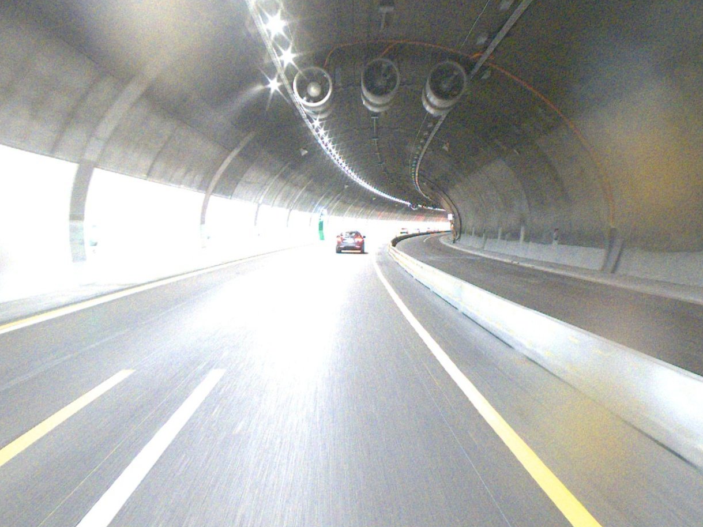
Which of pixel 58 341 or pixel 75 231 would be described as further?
pixel 75 231

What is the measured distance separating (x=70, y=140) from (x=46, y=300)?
5064 mm

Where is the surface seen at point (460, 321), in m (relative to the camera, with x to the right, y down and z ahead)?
(1.83, 0.93, 15.66)

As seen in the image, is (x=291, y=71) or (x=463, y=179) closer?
(x=291, y=71)

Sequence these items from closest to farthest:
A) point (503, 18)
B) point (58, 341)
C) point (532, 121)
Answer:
point (58, 341)
point (503, 18)
point (532, 121)

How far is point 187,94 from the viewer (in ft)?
95.5

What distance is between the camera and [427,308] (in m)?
18.2

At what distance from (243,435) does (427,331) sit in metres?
7.50

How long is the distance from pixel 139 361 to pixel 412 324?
5.56 m

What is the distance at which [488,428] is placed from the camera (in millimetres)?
7236

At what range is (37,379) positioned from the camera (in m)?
9.44

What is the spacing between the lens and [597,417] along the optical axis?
7.75m

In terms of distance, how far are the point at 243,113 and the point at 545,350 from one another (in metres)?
29.4

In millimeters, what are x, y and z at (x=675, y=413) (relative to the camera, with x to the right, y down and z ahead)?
(2334, 1031, 6765)

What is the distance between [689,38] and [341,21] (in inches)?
498

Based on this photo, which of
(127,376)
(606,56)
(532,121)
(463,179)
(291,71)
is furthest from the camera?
(463,179)

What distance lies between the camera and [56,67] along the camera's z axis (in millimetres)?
18718

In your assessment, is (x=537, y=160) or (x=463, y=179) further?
(x=463, y=179)

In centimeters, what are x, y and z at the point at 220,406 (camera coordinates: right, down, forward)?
(-113, 118, 811)

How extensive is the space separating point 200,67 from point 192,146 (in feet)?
26.0

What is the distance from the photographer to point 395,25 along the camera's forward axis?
31672mm

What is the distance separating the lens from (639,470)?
6.08m

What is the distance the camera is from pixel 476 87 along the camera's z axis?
39.7 metres
